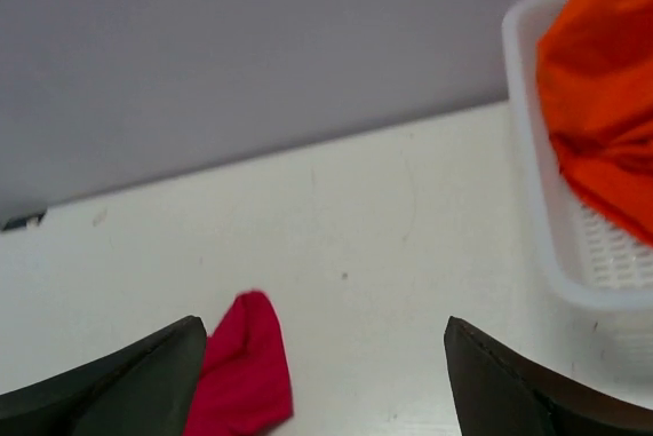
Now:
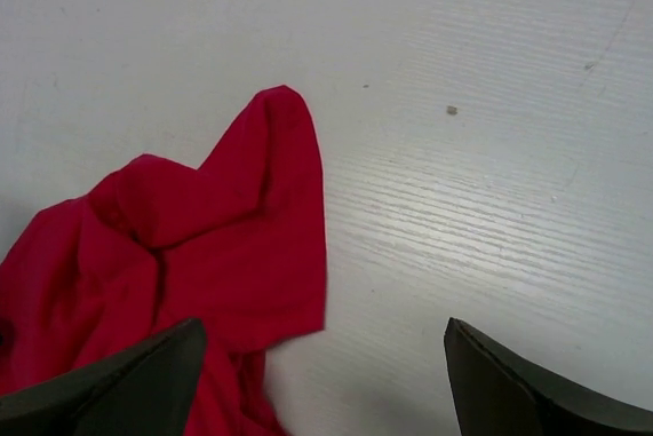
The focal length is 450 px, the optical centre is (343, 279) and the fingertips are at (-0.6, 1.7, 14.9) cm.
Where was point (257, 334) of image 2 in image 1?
[248, 424]
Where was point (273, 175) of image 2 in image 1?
[250, 333]
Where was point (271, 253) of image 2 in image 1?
[253, 376]
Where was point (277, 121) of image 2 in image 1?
[250, 306]
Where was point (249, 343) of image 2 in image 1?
[244, 427]
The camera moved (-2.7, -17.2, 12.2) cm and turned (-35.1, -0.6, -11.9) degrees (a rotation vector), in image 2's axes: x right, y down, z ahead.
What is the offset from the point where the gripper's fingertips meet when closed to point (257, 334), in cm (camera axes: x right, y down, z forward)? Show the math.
Same point in image 1: (248, 424)
Lens distortion: small
Without the rotation = (248, 424) rotated by (35.1, 0.6, 11.9) degrees = (254, 118)
Shift in y = 118 - 334 = -216 px
Pixels from centre = 118 - 279 = -161 px
Depth = (focal length * move down - pixels from centre * move ahead) / shift = (450 * (-17.2) - (-161) * 12.2) / (-216) = (-7740 - (-1964.2)) / (-216) = -5775.8 / (-216) = 26.7 cm
Right of the camera = (x - centre x) * depth / focal length = (257 - 343) * 26.7 / 450 = -5.1 cm
Down from the camera = (y - centre y) * depth / focal length = (334 - 279) * 26.7 / 450 = 3.3 cm
From the fingertips = (right, down, depth) - fingertips = (-5.1, 3.3, 26.7) - (-0.6, 1.7, 14.9) = (-4.5, 1.6, 11.8) cm
Between the fingers? no
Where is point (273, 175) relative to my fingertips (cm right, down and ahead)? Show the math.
Same point in image 1: (250, 333)
Lens distortion: small
Without the rotation = (250, 333) rotated by (35.1, 0.6, 11.9) degrees = (264, 15)
Shift in y = 15 - 175 = -160 px
Pixels from centre = 15 - 279 = -264 px
Depth = (focal length * move down - pixels from centre * move ahead) / shift = (450 * (-17.2) - (-264) * 12.2) / (-160) = (-7740 - (-3220.8)) / (-160) = -4519.2 / (-160) = 28.2 cm
Right of the camera = (x - centre x) * depth / focal length = (273 - 343) * 28.2 / 450 = -4.4 cm
Down from the camera = (y - centre y) * depth / focal length = (175 - 279) * 28.2 / 450 = -6.5 cm
From the fingertips = (right, down, depth) - fingertips = (-4.4, -6.5, 28.2) - (-0.6, 1.7, 14.9) = (-3.8, -8.2, 13.3) cm
Between the fingers? no
